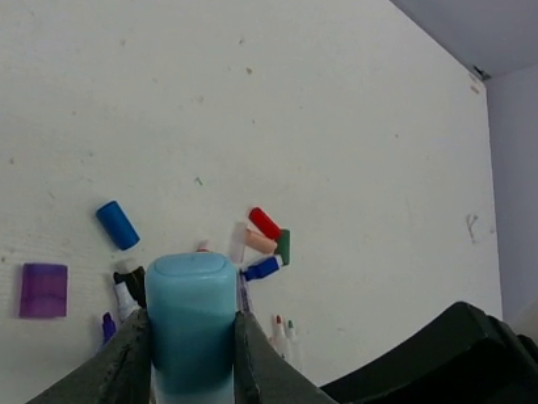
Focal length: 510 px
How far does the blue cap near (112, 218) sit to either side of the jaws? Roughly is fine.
left: 0.07m
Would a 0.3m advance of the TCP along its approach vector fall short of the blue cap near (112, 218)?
no
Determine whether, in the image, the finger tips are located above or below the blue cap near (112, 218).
below
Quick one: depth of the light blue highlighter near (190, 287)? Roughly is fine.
0.13m
